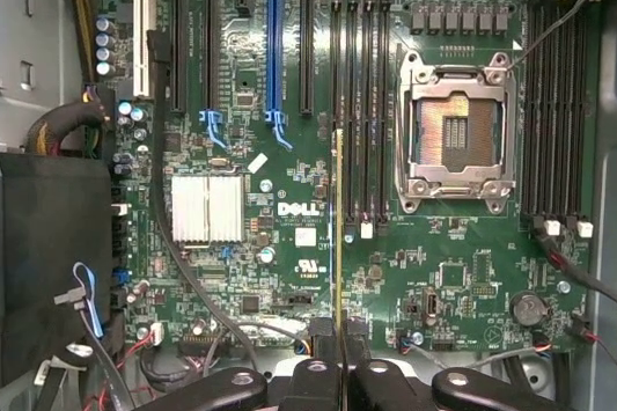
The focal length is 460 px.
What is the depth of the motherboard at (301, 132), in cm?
29.8
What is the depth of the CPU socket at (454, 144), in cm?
29.3
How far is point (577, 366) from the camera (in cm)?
31.0
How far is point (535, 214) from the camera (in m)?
0.289
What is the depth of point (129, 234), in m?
0.302
